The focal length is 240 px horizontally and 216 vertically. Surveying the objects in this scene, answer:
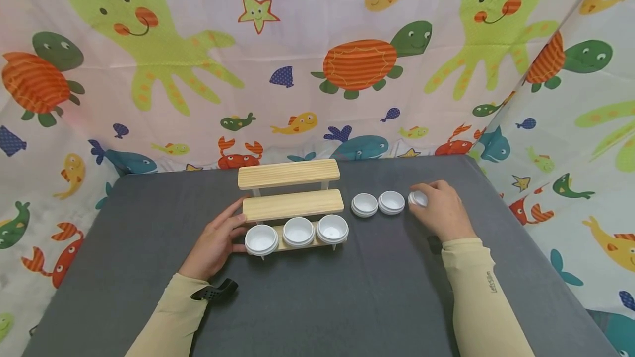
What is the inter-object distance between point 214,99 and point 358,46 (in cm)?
31.2

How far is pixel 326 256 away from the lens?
1.685 feet

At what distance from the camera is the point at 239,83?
484 mm

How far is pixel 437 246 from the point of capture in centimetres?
48.0

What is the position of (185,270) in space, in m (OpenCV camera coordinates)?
(-0.222, 0.173, 0.409)

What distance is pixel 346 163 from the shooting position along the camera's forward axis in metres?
0.722

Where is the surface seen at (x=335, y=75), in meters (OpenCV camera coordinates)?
(0.040, -0.234, 0.489)

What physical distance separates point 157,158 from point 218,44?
380 mm

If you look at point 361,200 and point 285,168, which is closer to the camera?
point 285,168

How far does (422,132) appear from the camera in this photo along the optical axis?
0.645m

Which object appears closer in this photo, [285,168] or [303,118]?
[285,168]

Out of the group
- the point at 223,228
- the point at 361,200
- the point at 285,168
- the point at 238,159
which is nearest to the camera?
the point at 223,228

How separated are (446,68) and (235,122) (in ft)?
1.568

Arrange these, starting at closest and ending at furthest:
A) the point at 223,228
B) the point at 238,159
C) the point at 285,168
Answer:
the point at 223,228 → the point at 285,168 → the point at 238,159

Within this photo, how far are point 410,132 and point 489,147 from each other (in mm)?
306

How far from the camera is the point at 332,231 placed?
45.2 cm

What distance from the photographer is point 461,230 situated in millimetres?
422

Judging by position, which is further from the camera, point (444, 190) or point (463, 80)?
point (463, 80)

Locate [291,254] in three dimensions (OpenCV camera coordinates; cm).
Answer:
(-5.3, 18.2, 51.7)

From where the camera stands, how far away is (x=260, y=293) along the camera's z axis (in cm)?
46.6

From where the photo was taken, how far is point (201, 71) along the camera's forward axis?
457mm

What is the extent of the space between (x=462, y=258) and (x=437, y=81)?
15.93 inches

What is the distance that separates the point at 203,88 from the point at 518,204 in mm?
796
